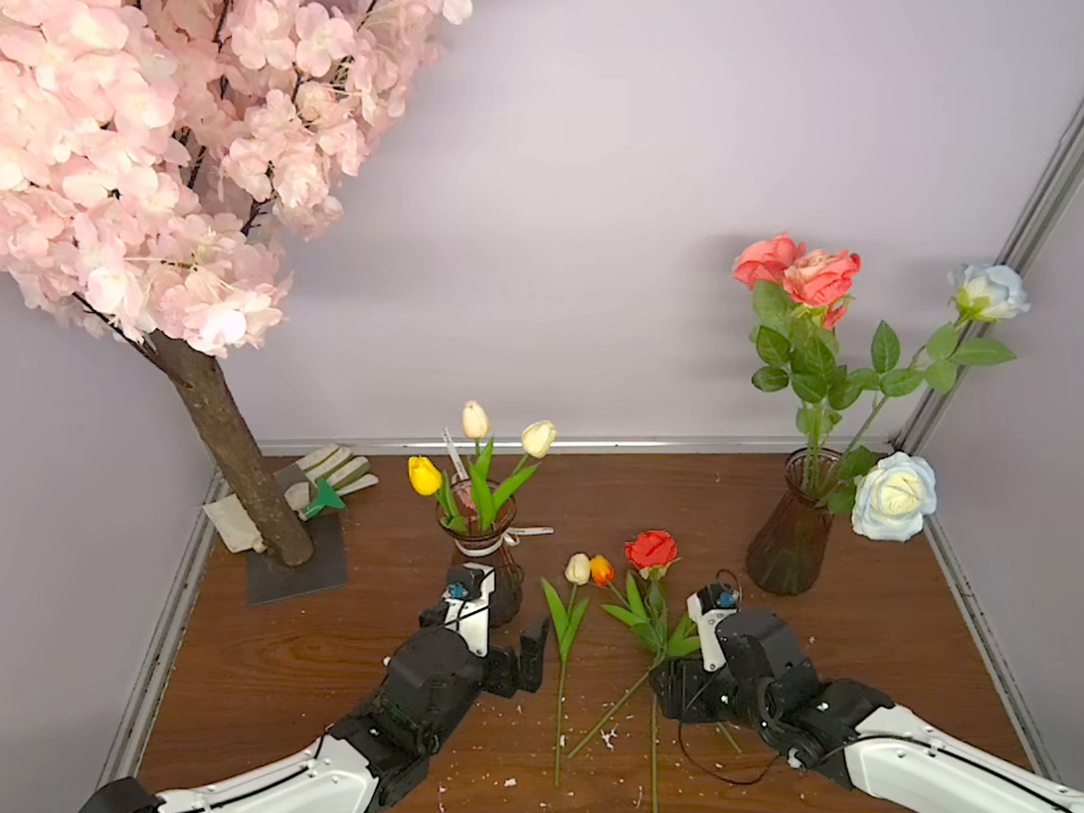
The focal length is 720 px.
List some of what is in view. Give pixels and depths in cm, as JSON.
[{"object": "right purple glass vase", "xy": [786, 552], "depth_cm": 97.8}]
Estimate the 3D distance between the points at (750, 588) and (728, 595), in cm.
31.4
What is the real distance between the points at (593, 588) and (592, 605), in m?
0.027
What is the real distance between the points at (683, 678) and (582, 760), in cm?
20.9
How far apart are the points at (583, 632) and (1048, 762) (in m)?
0.620
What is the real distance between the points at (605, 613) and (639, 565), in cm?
8.6
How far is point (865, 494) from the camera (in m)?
0.710
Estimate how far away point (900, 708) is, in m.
0.592
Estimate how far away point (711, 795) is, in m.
0.864
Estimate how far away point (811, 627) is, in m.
1.019
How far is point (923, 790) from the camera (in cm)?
53.4
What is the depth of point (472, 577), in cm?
71.2
